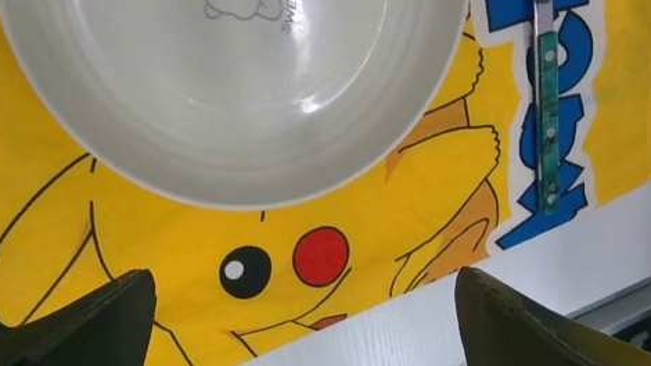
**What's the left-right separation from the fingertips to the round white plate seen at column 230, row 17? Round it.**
0.03 m left

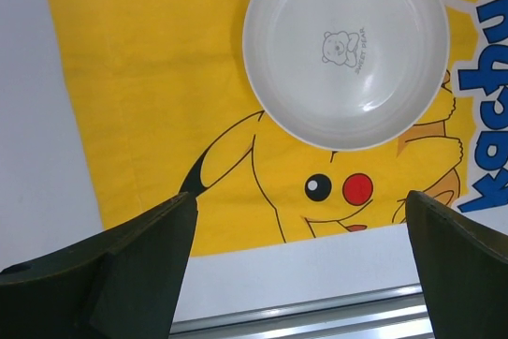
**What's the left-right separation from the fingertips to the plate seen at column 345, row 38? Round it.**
0.04 m right

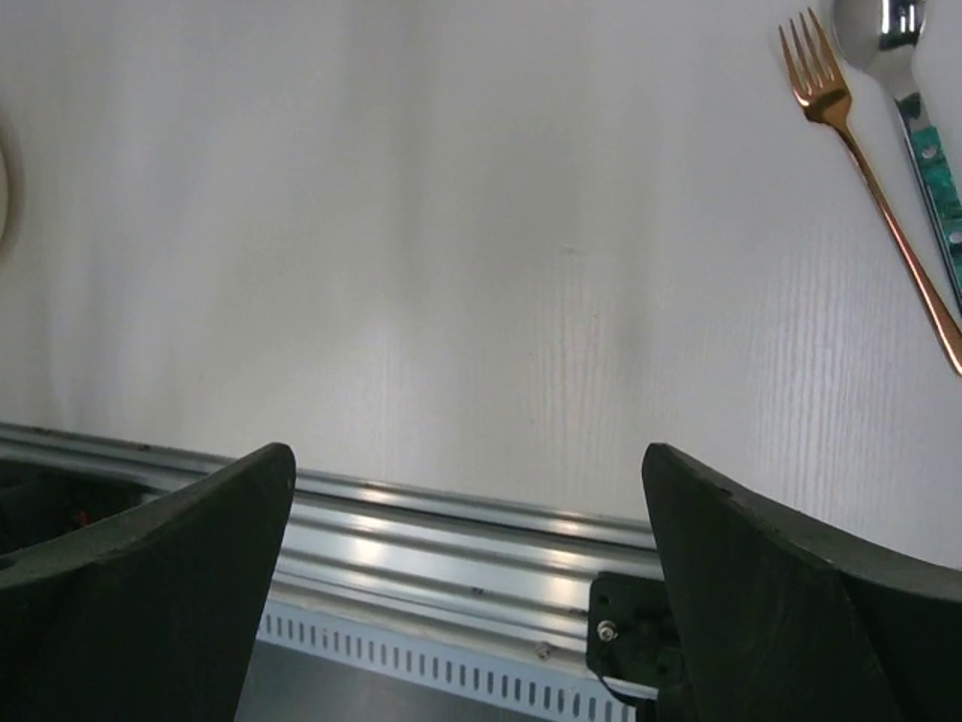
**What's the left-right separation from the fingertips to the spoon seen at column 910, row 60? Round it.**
0.23 m right

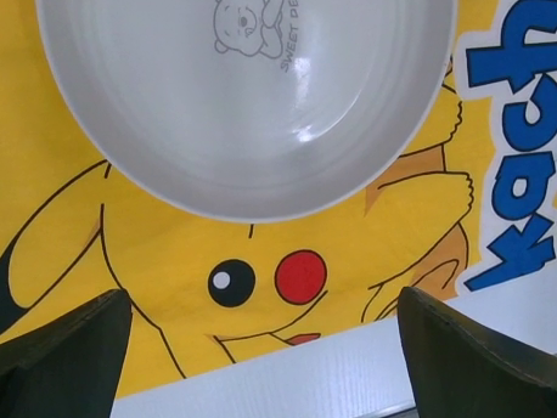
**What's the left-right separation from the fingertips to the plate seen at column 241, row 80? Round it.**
0.01 m left

